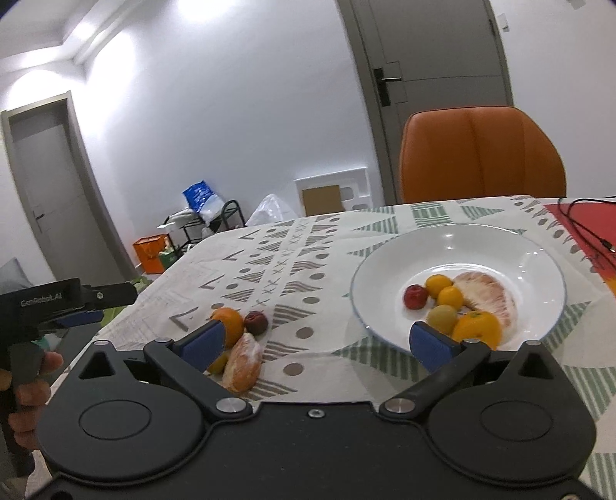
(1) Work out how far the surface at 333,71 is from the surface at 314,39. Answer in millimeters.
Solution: About 244 millimeters
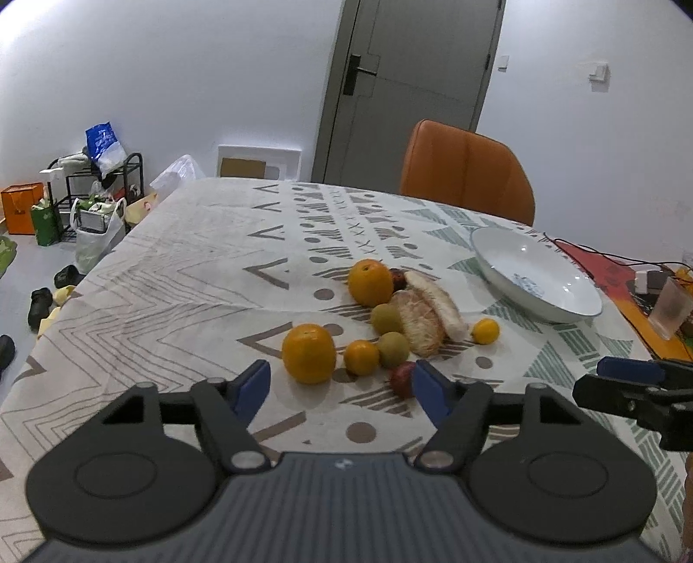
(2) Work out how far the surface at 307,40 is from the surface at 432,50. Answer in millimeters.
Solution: About 671 millimeters
